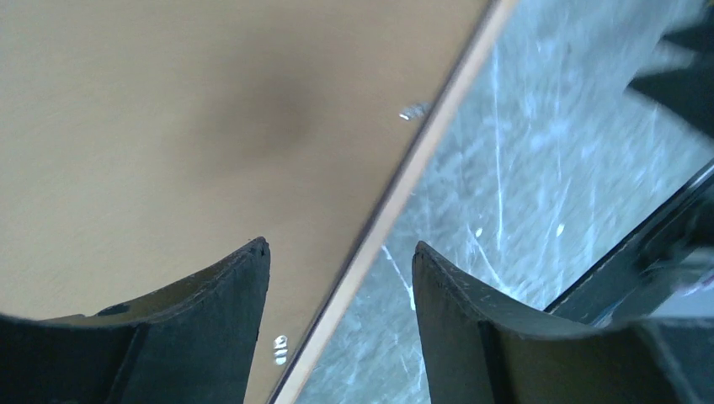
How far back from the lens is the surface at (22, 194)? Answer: approximately 19.3 centimetres
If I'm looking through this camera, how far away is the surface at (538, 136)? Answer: approximately 33.6 centimetres
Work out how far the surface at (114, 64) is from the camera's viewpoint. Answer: approximately 19.6 centimetres
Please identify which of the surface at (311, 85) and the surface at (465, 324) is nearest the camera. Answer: the surface at (465, 324)
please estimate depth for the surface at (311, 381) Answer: approximately 29.8 centimetres
